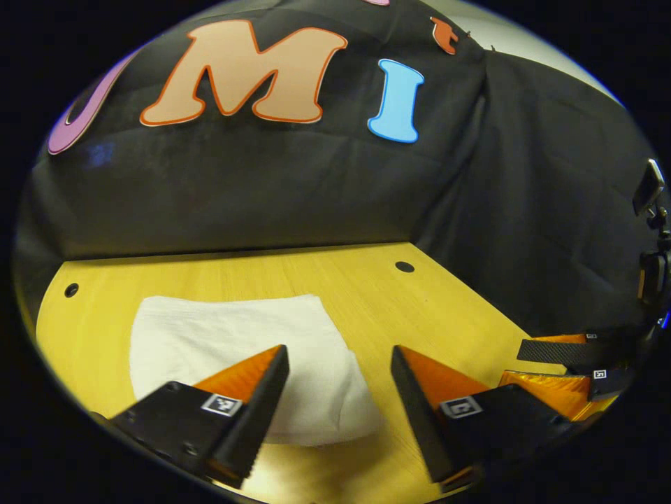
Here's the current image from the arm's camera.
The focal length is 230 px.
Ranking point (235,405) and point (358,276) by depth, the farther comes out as point (358,276).
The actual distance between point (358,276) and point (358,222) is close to 0.155 meters.
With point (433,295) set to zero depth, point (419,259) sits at 0.155 meters.
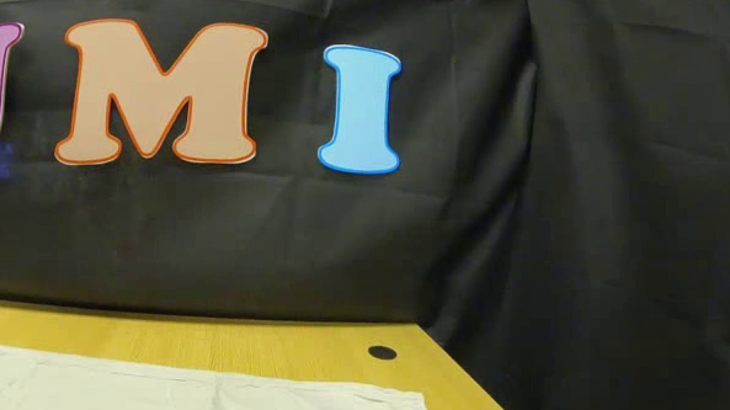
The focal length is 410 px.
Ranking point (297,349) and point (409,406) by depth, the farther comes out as point (297,349).
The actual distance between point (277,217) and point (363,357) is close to 0.321 meters.
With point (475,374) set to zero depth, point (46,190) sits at -0.371 meters.
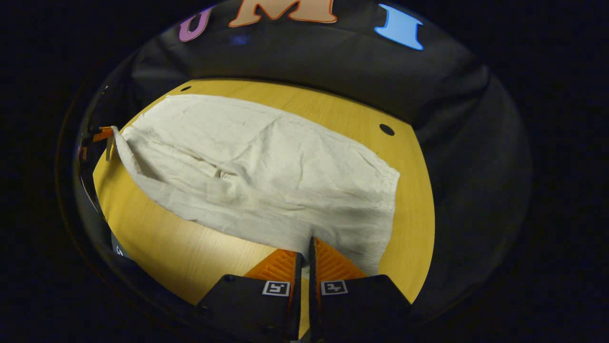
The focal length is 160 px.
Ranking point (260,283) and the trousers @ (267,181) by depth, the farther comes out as the trousers @ (267,181).
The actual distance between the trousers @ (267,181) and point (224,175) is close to 0.072 meters.
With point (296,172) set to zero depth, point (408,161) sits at 0.093 meters.
